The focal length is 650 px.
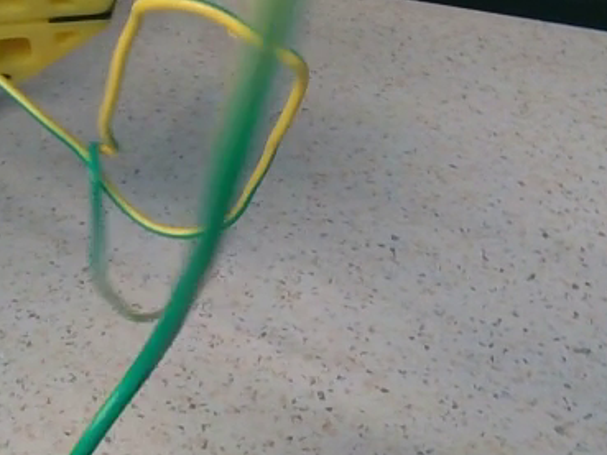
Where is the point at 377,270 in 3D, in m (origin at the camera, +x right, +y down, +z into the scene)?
(0.038, 0.023, 0.338)

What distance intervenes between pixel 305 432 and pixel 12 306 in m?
0.17

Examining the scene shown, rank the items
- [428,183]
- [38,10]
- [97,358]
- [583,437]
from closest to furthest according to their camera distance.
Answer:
[38,10]
[583,437]
[97,358]
[428,183]

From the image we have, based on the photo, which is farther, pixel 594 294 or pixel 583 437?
pixel 594 294

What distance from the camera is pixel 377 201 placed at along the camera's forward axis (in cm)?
37.5

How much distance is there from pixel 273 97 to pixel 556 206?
0.20m

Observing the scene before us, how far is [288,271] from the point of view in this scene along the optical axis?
34.0 cm

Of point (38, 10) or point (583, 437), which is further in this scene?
point (583, 437)

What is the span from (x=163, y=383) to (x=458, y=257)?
16.3cm

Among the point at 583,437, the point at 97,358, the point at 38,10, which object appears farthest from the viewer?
the point at 97,358

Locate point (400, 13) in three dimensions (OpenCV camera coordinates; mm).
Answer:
(74, -165, 528)

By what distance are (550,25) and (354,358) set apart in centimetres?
32.8

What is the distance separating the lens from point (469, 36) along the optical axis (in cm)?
49.6

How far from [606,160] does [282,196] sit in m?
0.19

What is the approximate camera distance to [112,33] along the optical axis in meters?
0.54

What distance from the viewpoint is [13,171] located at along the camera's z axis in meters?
0.42

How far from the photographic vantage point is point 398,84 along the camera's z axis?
1.506ft

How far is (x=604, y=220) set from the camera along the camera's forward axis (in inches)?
13.96

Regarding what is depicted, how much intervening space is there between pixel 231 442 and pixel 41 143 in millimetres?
270

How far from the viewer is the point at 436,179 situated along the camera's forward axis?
38.6 cm

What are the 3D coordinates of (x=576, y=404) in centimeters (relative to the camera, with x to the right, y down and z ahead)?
(11.6, 7.6, 27.7)

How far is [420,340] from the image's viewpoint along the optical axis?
0.30 metres
